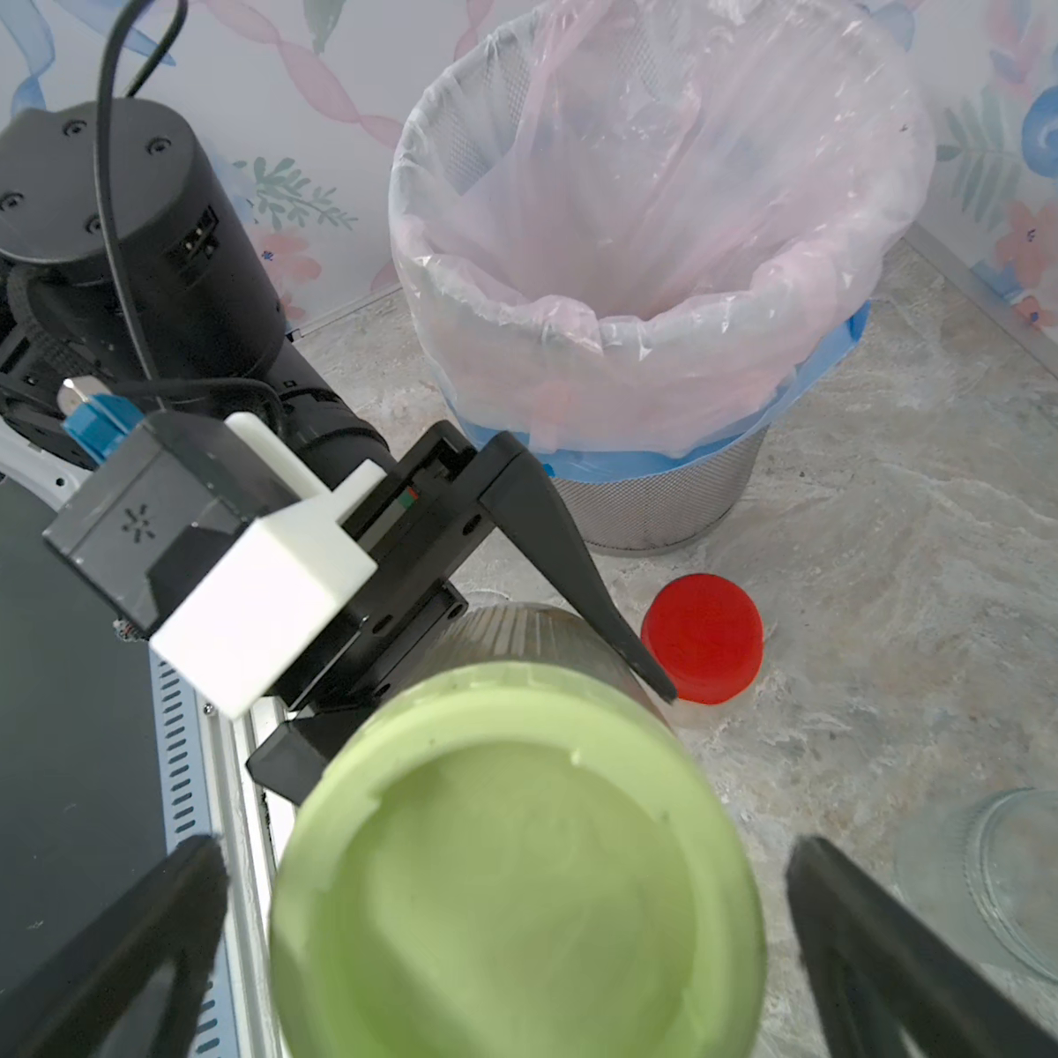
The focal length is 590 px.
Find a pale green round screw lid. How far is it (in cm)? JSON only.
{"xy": [513, 905], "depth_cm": 9.3}
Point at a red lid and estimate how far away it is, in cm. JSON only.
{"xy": [702, 629], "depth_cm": 35.1}
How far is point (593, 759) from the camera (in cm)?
8.5
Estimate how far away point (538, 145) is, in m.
0.397
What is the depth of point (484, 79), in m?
0.367
